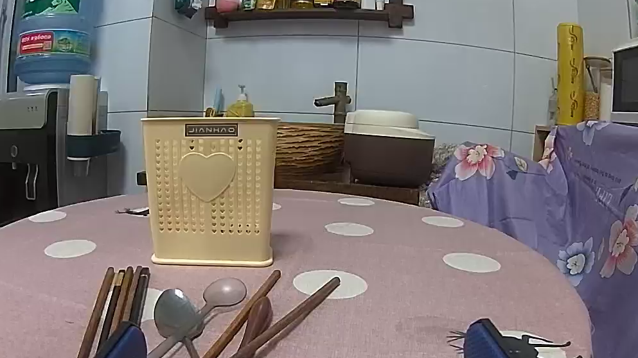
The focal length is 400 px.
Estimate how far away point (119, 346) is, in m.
0.090
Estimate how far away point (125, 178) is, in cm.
117.1
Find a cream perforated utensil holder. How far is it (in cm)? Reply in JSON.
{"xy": [207, 169], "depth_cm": 38.4}
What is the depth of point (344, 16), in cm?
127.6
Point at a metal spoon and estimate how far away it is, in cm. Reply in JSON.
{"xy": [175, 316], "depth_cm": 27.3}
